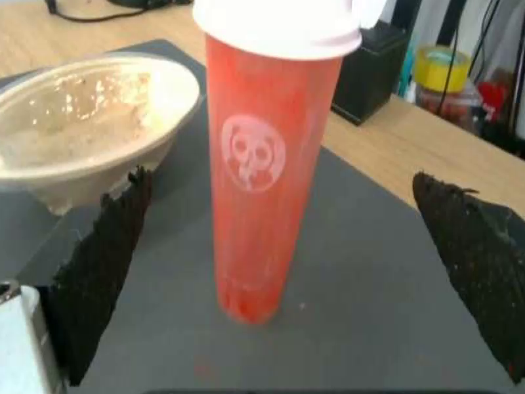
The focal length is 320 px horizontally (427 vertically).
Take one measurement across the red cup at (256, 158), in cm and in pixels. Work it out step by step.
Actual size ≈ 16.6 cm
Opposite edges: (231, 317), (273, 58)
Apparent size = √((273 − 231)² + (317 − 58)²) = 262 px
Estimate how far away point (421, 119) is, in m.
0.548
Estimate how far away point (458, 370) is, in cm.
27.2
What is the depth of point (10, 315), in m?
0.067
